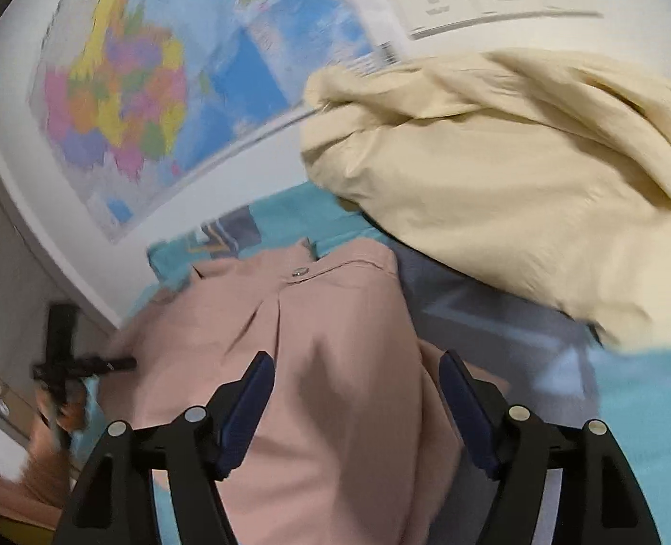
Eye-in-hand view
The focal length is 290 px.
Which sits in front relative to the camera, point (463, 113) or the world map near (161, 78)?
point (463, 113)
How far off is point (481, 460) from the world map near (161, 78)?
597 millimeters
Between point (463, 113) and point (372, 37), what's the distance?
184 millimeters
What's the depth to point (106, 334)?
1253 millimeters
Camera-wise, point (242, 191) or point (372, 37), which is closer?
point (372, 37)
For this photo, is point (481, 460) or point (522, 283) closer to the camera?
point (481, 460)
